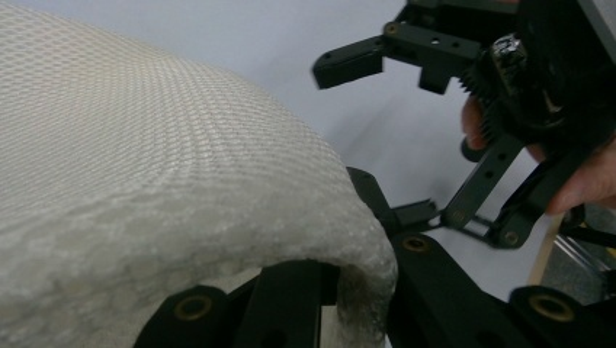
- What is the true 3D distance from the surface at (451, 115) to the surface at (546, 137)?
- approx. 181 mm
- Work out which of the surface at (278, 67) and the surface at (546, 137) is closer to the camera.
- the surface at (546, 137)
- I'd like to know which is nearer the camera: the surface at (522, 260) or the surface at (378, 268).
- the surface at (378, 268)
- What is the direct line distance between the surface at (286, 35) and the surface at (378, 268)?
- approx. 289 mm
